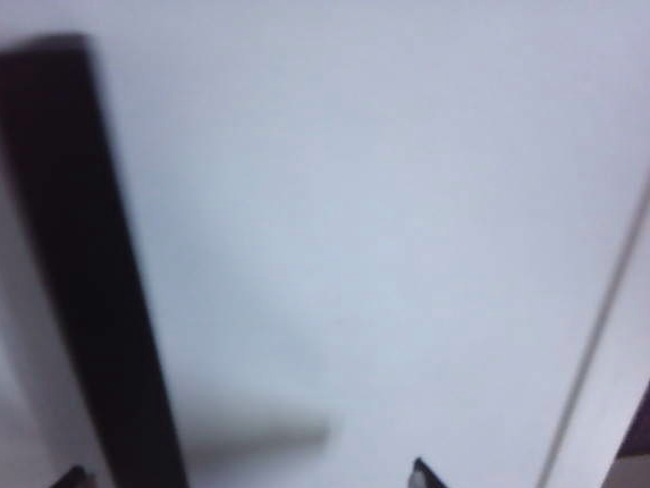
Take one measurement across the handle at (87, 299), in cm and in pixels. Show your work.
Real size ≈ 1.6 cm
Endpoints: (55, 309), (141, 285)
Size in the image = √((141 - 55)² + (309 - 285)²) = 89 px
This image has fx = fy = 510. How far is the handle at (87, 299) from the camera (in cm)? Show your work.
Depth = focal length · real size / size in the image = 510 · 1.6 / 89 = 9.2 cm
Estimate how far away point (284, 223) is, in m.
0.091
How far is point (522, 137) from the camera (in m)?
0.091
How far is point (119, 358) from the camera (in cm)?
9.9
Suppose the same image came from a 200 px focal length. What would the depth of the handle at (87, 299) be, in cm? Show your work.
Depth = focal length · real size / size in the image = 200 · 1.6 / 89 = 3.6 cm
